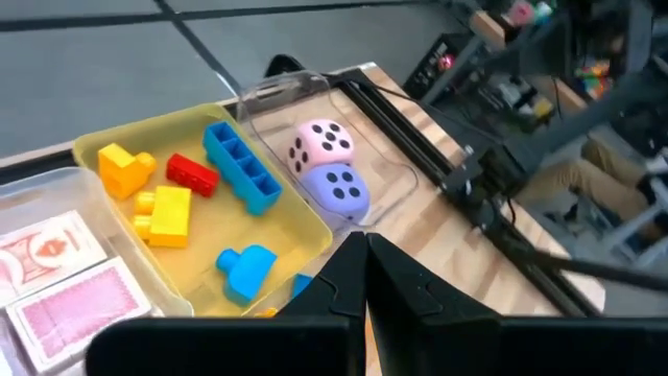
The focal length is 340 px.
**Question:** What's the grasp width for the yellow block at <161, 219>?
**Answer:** 5.9 centimetres.

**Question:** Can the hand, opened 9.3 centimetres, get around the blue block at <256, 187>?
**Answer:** Yes.

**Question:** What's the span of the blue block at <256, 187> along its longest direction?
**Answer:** 13.1 centimetres.

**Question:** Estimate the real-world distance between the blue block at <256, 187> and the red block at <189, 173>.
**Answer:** 8.4 centimetres.

